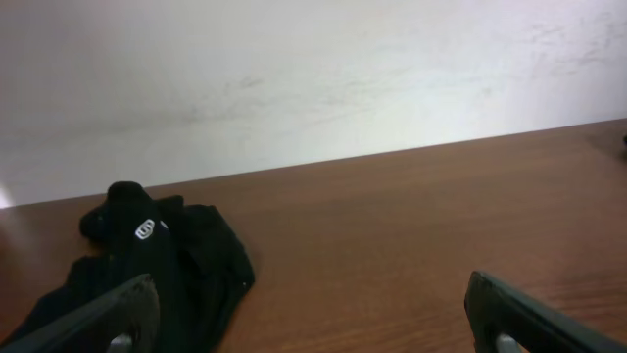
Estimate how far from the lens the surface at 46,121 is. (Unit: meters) Maybe 0.555 m.
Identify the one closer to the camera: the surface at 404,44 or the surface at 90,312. That's the surface at 90,312.
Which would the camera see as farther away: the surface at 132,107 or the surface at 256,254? That's the surface at 132,107.
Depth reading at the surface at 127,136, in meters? 0.582 m from the camera.
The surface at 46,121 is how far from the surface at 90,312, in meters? It's about 0.656 m.
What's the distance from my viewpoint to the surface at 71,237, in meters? Close to 0.489 m.
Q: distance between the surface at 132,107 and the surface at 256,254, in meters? They're about 0.366 m apart.
